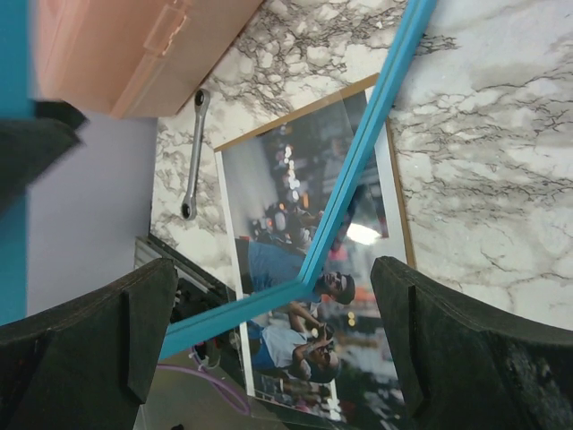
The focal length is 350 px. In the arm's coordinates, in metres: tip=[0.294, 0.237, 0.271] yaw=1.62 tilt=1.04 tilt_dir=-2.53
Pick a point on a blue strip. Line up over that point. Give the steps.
Blue strip: pixel (14, 103)
Going straight down, the gripper lands at: (463, 224)
Offset right in the picture ≈ -0.083 m
Offset up in the picture ≈ 0.070 m
Picture right, in the arm's axes = (cos(yaw), sin(yaw)) = (cos(1.62), sin(1.62)) = (-0.049, 0.999)
Picture up, in the arm's axes = (-sin(yaw), cos(yaw)) = (-0.999, -0.049)
Move = offset right × picture right + offset up × picture up = -0.083 × (-0.049, 0.999) + 0.070 × (-0.999, -0.049) = (-0.066, -0.086) m
New position = tip + move = (0.294, 0.237) + (-0.066, -0.086) = (0.228, 0.151) m
Length of the move = √((-0.066)² + (-0.086)²) = 0.108 m
Lined up before the move (within 0.02 m)? 0.108 ≥ 0.02, so no
